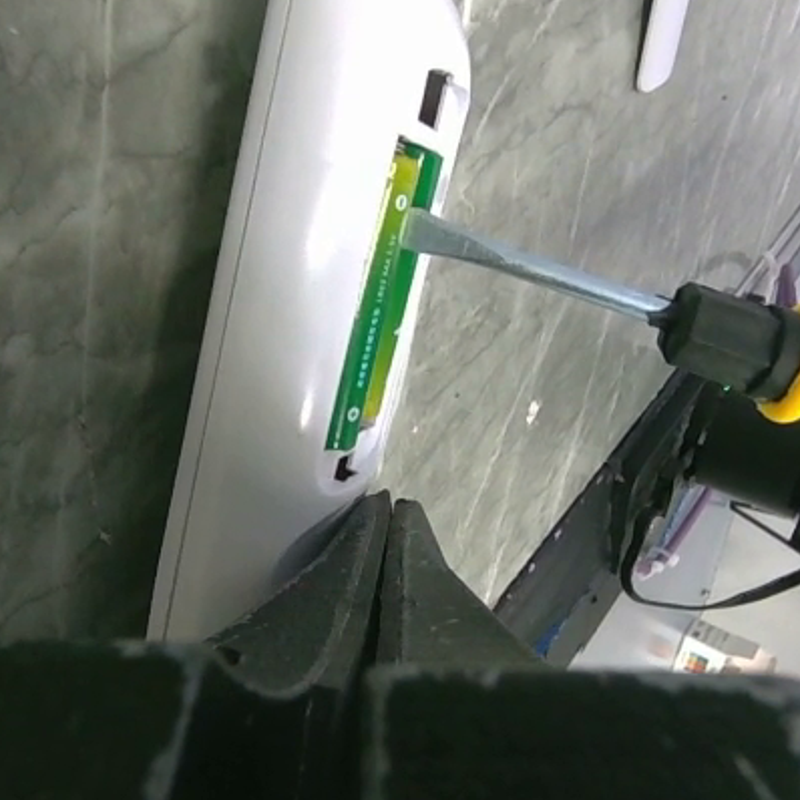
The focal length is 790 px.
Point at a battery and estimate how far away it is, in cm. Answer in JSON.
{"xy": [378, 296], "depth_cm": 11.6}
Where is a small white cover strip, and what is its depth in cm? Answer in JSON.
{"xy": [668, 5], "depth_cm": 21.5}
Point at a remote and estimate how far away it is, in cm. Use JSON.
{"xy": [294, 296], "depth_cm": 10.6}
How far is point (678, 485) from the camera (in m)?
0.412
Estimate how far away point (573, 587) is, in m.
0.353
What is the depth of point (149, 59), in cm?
9.7
